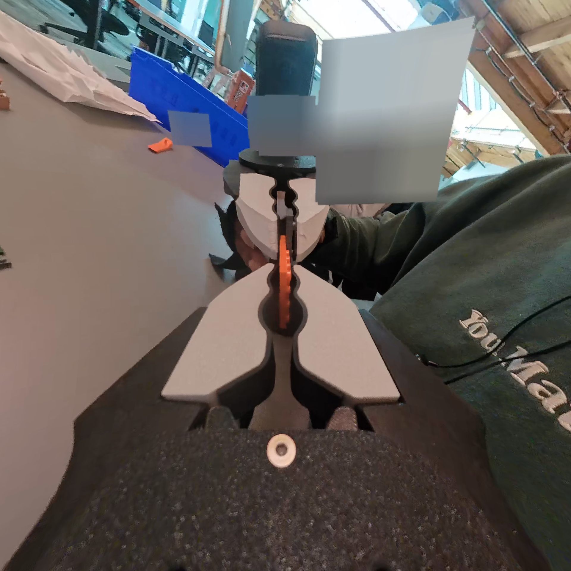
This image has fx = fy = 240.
Do you think the orange plate at pixel <284, 284> or the green sleeve at pixel <463, 247> is closer to the camera?
=> Should be the orange plate.
Give the depth of the blue bin at pixel <185, 92> relative to the camera.
=> Approximately 50.6 cm.
Tell me the distance from the camera to pixel <165, 16>.
=> Depth: 281.5 cm.
Find the distance between the grey worktop at pixel <92, 231> and the camera.
=> Depth: 23.6 cm.
What's the 3D distance the orange plate at pixel <284, 284> to the green sleeve at pixel <463, 247>?
=> Straight line: 21.1 cm.
Please report the distance between the lens and pixel <566, 511>.
=> About 10.2 cm from the camera.
